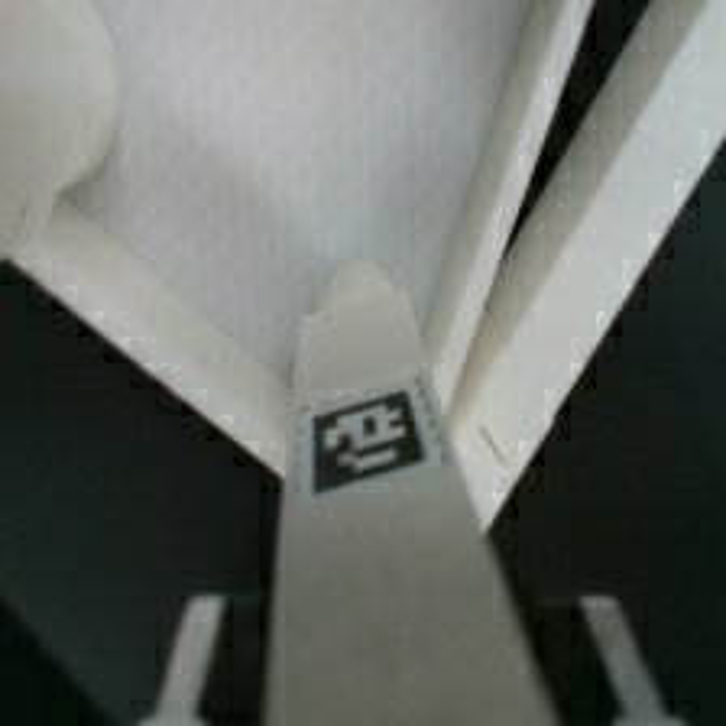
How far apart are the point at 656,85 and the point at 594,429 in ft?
0.247

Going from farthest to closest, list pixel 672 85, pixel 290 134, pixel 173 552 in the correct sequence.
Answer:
1. pixel 173 552
2. pixel 290 134
3. pixel 672 85

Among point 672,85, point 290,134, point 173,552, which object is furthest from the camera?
point 173,552

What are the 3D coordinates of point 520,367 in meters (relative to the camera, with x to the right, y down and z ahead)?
(0.046, 0.002, 0.154)

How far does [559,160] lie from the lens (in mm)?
171

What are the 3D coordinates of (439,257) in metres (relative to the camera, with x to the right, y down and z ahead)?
(0.024, -0.019, 0.174)

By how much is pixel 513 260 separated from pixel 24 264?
0.481ft

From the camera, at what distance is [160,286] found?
0.555 feet

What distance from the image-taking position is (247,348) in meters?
0.178

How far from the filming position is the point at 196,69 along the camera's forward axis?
160 mm

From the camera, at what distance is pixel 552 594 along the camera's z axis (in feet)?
0.664

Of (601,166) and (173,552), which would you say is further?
(173,552)

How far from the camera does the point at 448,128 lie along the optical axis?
0.544ft

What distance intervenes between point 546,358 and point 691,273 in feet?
0.226

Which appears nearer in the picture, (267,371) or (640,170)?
(640,170)

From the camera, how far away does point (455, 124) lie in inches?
6.52

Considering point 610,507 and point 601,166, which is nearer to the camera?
point 601,166

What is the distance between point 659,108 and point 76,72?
6.19 inches

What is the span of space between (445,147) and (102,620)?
163mm

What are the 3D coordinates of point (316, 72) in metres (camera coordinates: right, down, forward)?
(-0.016, -0.050, 0.161)

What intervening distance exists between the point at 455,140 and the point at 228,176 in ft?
0.243

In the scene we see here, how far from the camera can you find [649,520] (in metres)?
0.198

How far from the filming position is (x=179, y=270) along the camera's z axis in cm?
17.2
